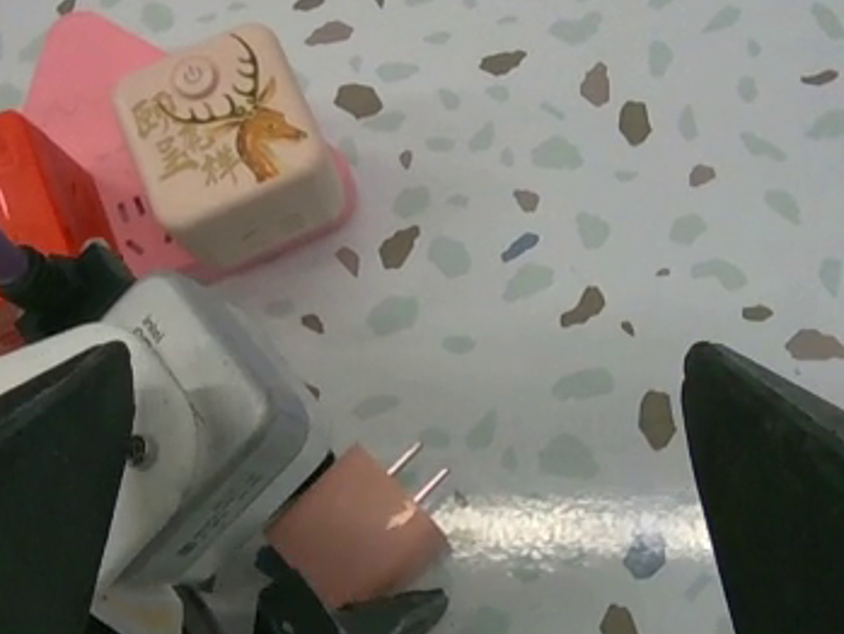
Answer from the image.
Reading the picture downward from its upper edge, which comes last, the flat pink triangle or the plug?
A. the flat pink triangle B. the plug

B

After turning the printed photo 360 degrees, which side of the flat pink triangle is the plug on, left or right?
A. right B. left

A

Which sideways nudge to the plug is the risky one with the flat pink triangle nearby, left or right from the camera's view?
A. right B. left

B

